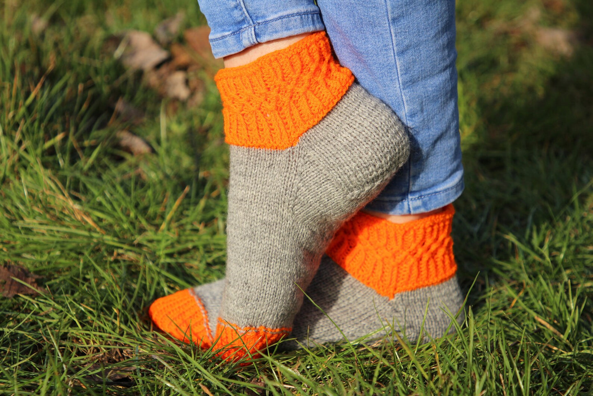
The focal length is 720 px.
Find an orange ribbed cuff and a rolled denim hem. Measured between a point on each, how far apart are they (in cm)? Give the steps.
Orange ribbed cuff: at (281, 93), depth ~ 49.4 cm
Rolled denim hem: at (266, 33), depth ~ 47.7 cm
Gap in the image plane ~ 3.9 cm
Depth gap = 49.4 - 47.7 = 1.7 cm
Total distance = sqrt(gap in the image plane**2 + depth gap**2) = sqrt(3.9**2 + 1.7**2) = 4.3 cm
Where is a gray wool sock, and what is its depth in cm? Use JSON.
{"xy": [286, 189], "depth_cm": 51.3}
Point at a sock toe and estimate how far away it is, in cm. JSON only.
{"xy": [182, 317], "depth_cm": 59.0}
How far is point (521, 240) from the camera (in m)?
0.694
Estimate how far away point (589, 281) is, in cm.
62.8
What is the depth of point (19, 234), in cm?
64.4
